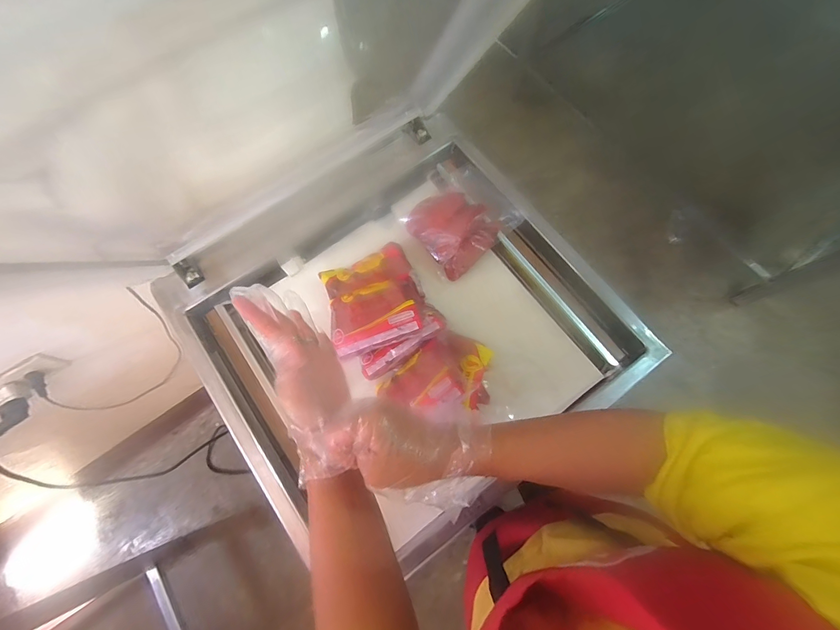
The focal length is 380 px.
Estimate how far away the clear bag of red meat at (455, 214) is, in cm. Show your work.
Edges: (430, 176), (494, 245)
Real size ≈ 14.9 cm
Size in the image = √((494 − 430)² + (245 − 176)²) = 94 px
Depth = focal length × real size / size in the image = 380 × 14.9 / 94 = 60.2 cm
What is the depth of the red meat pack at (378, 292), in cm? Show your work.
Edges: (331, 334), (424, 296)
Real size ≈ 14.2 cm
Size in the image = √((424 − 331)² + (334 − 296)²) = 100 px
Depth = focal length × real size / size in the image = 380 × 14.2 / 100 = 54.0 cm
